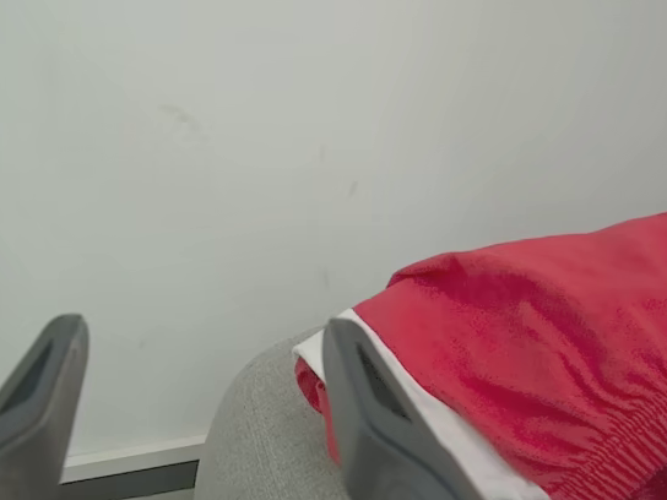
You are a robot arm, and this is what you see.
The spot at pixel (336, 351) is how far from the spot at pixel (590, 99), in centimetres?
Approximately 60.9 cm.
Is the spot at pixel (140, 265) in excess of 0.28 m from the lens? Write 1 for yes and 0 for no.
1
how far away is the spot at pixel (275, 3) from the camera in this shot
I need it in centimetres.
50.7 cm.
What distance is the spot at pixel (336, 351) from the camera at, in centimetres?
It's roughly 9.8 cm from the lens.
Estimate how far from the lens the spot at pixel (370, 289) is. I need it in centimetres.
Close to 64.4 cm.
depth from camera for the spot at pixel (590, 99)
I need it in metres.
Approximately 0.636 m.
